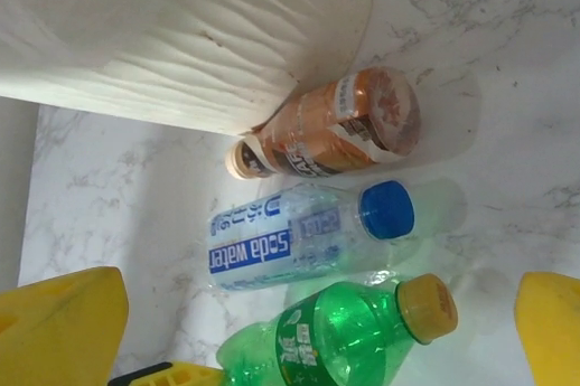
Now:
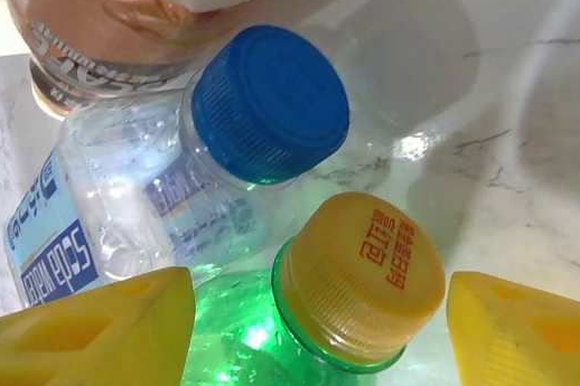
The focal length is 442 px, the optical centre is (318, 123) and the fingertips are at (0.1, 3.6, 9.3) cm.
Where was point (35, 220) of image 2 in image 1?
[249, 224]
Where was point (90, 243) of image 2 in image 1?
[291, 241]
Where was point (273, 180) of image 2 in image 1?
[383, 237]
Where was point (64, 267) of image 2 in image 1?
[263, 249]
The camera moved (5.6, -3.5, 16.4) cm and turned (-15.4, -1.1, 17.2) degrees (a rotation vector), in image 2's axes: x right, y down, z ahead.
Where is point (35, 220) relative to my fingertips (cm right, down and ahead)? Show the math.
Same point in image 1: (249, 224)
Lens distortion: small
Without the rotation = (249, 224) rotated by (15.4, 1.1, -17.2) degrees = (274, 119)
Parallax in x = 274 − 35 = 239 px
Pixels from centre = 274 − 318 = -44 px
Depth = (focal length × move right − pixels from centre × move ahead) ÷ parallax = (442 × 5.6 − (-44) × 16.4) ÷ 239 = (2475.2 − (-721.6)) ÷ 239 = 3196.8 ÷ 239 = 13.4 cm
Right of the camera = (x − centre x) × depth ÷ focal length = (35 − 318) × 13.4 ÷ 442 = -8.6 cm
Down from the camera = (y − centre y) × depth ÷ focal length = (220 − 123) × 13.4 ÷ 442 = 2.9 cm
From the fingertips = (right, down, depth) − fingertips = (-8.6, 2.9, 13.4) − (0.1, 3.6, 9.3) = (-8.7, -0.7, 4.1) cm
If I closed now, would that point be between the fingertips? no
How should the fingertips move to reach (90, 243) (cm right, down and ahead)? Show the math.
Same point in image 1: (291, 241)
Lens distortion: small
Without the rotation = (291, 241) rotated by (15.4, 1.1, -17.2) degrees = (318, 123)
Parallax in x = 318 − 90 = 228 px
Pixels from centre = 318 − 318 = 0 px
Depth = (focal length × move right − pixels from centre × move ahead) ÷ parallax = (442 × 5.6 − 0 × 16.4) ÷ 228 = (2475.2 − 0) ÷ 228 = 2475.2 ÷ 228 = 10.9 cm
Right of the camera = (x − centre x) × depth ÷ focal length = (90 − 318) × 10.9 ÷ 442 = -5.6 cm
Down from the camera = (y − centre y) × depth ÷ focal length = (243 − 123) × 10.9 ÷ 442 = 3.0 cm
From the fingertips = (right, down, depth) − fingertips = (-5.6, 3.0, 10.9) − (0.1, 3.6, 9.3) = (-5.7, -0.6, 1.6) cm
If I closed now, would that point be between the fingertips? no
